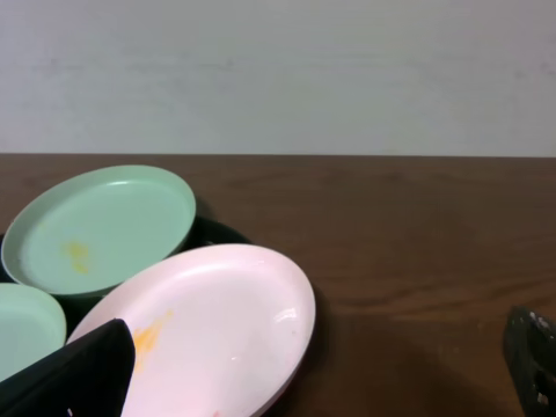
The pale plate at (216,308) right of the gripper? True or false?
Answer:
false
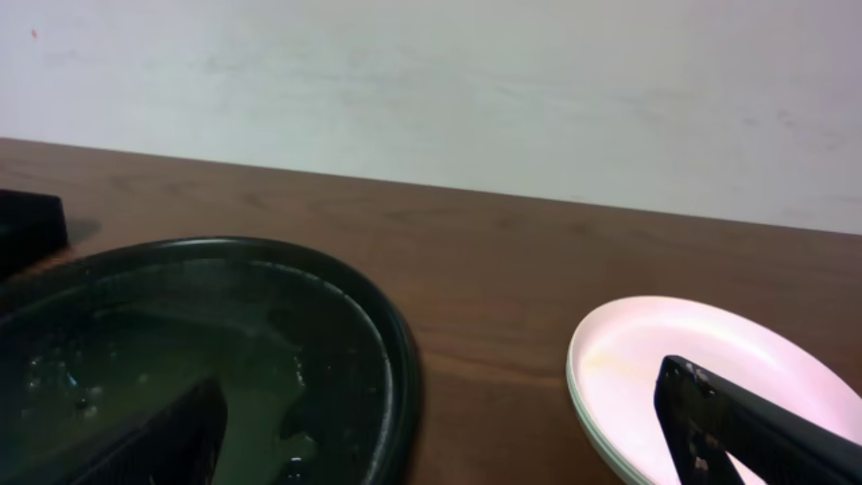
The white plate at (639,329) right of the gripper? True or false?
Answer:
true
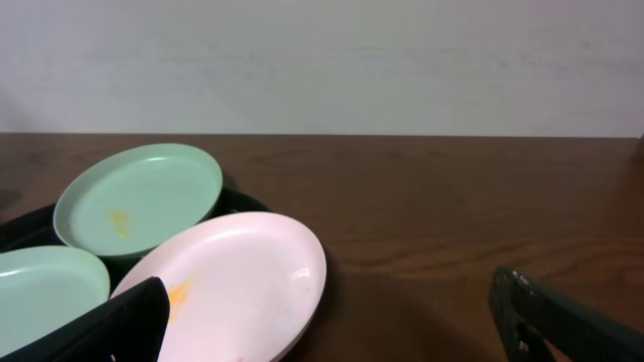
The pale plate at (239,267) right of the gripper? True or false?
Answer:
false
